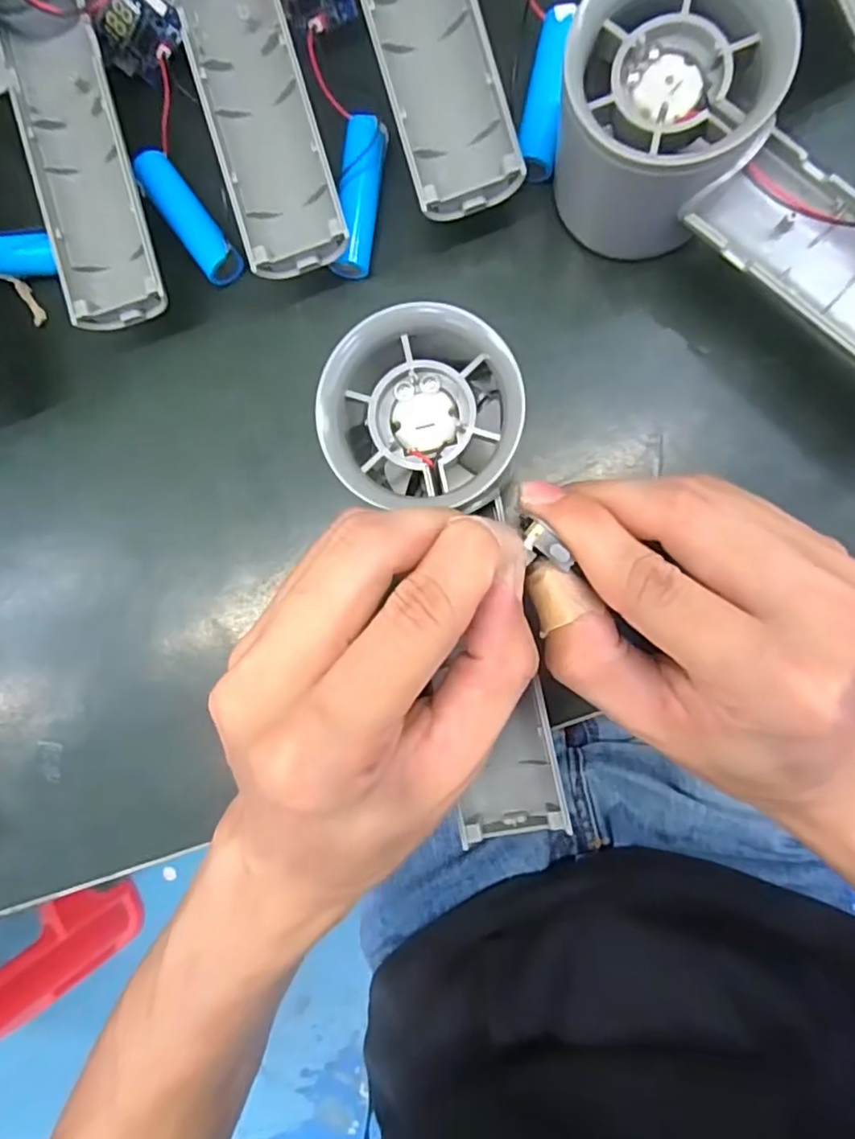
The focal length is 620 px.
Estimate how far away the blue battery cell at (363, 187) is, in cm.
22.1
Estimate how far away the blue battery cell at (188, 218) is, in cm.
23.0
